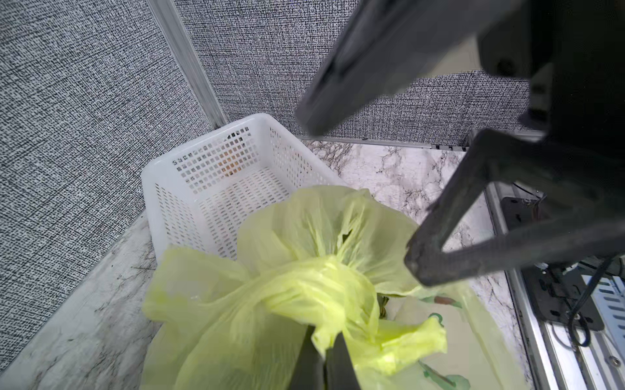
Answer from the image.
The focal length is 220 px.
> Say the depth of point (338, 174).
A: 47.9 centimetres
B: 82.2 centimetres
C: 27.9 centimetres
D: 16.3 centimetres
A
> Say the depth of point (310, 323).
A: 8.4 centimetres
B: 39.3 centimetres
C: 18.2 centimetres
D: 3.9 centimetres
A
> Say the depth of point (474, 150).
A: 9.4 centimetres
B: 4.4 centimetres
A
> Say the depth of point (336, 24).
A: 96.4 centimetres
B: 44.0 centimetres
B
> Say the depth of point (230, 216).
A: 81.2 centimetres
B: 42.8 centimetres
B
